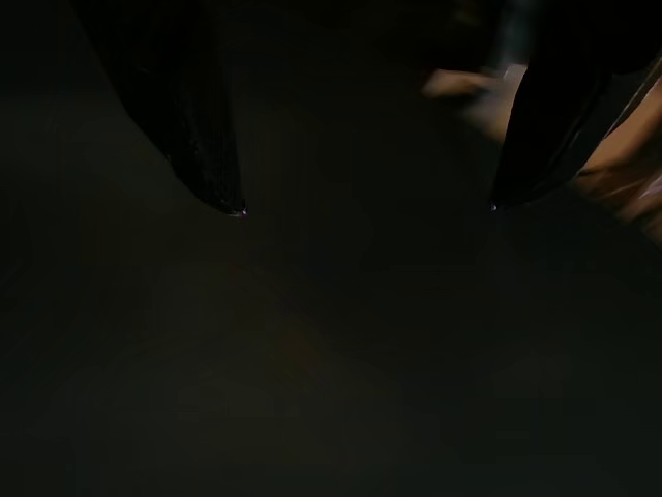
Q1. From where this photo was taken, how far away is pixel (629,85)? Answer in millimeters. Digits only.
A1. 64

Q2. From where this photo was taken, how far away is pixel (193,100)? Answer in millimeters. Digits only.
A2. 73

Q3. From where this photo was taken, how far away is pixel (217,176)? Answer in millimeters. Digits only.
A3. 92

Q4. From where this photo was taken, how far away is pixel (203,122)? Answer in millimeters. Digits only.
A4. 78

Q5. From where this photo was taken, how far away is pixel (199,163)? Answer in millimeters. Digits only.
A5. 84

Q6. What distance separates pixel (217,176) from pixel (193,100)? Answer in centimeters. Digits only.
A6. 2

